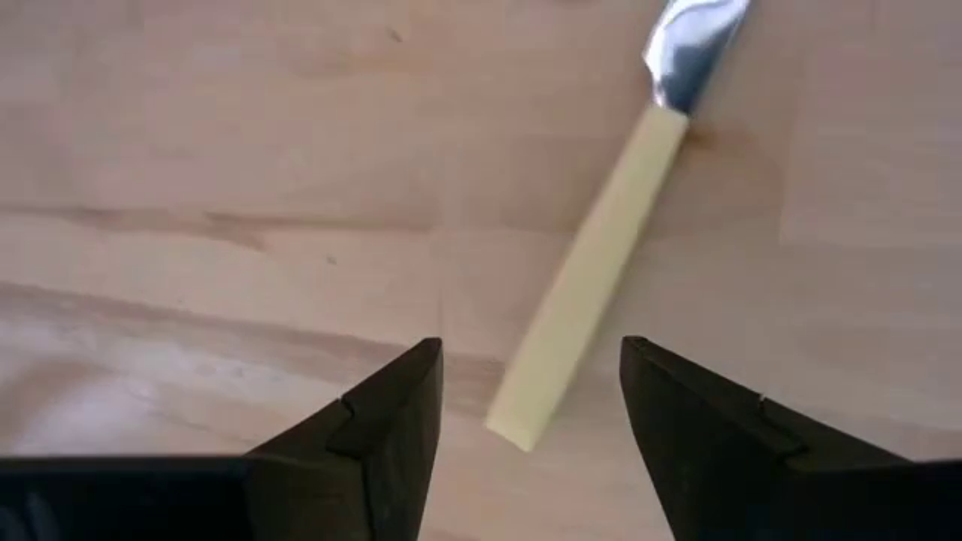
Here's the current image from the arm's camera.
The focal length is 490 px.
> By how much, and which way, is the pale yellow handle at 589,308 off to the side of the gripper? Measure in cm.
Close to 1.8 centimetres right.
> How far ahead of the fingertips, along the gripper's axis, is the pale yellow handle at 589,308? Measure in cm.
About 2.3 centimetres.
